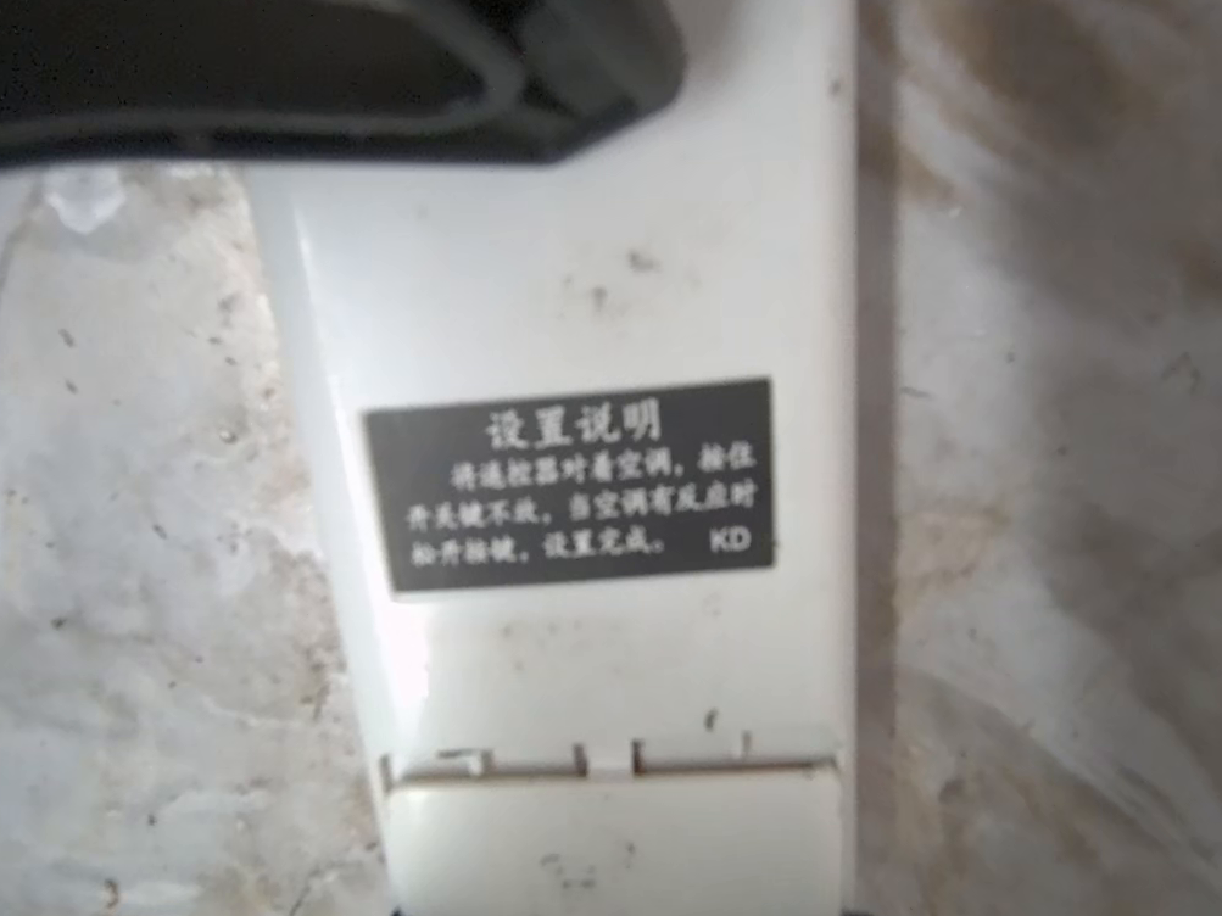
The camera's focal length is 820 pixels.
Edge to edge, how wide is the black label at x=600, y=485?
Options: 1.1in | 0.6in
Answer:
0.6in
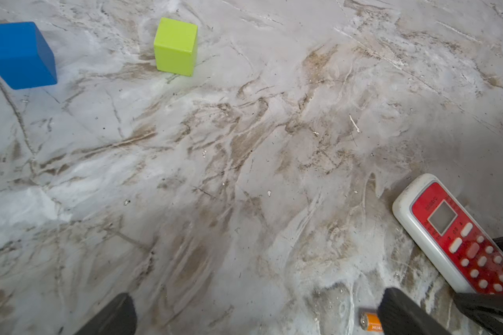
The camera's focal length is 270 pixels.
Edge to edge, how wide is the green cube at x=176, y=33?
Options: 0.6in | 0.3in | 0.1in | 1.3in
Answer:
1.3in
